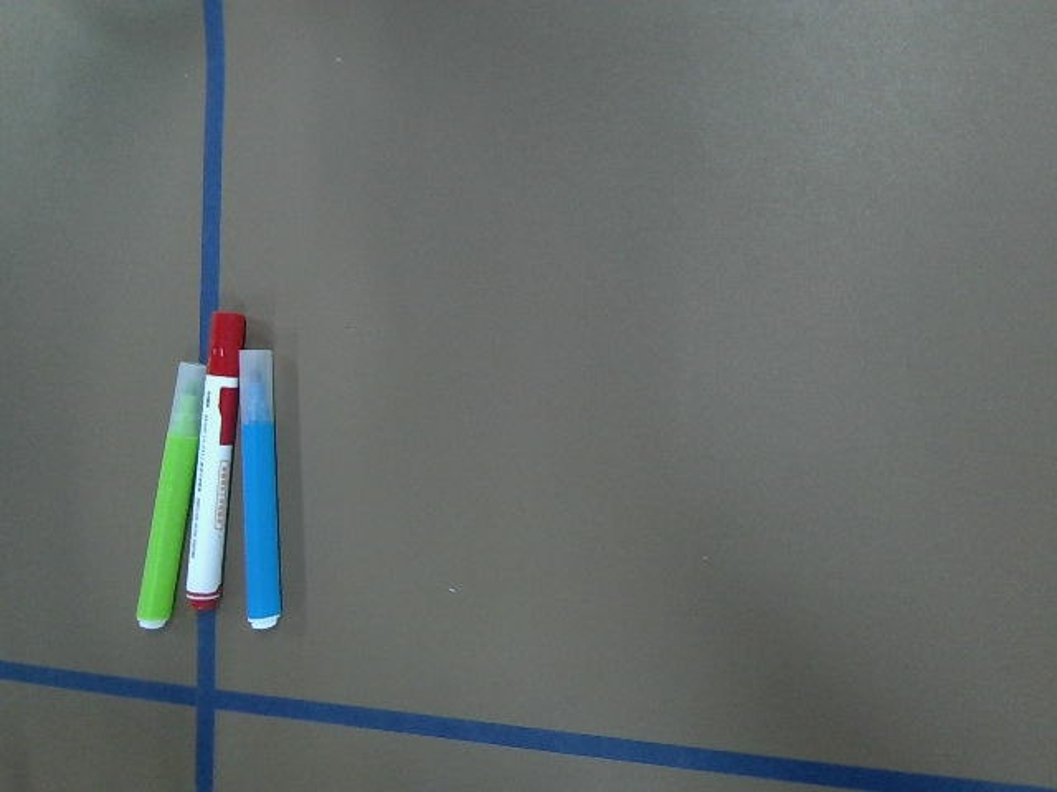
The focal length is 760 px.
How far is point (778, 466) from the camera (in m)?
0.33
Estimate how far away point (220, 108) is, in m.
0.38
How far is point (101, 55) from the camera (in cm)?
39.0
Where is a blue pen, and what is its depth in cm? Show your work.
Location: (263, 504)
Endpoints: (254, 350), (264, 629)
Size in the image = sqrt((264 - 254)^2 + (629 - 350)^2) = 279 px
Physical size: about 13.3 cm
Distance from the camera = focal length * physical size / size in the image = 760 * 13.3 / 279 = 36.2 cm
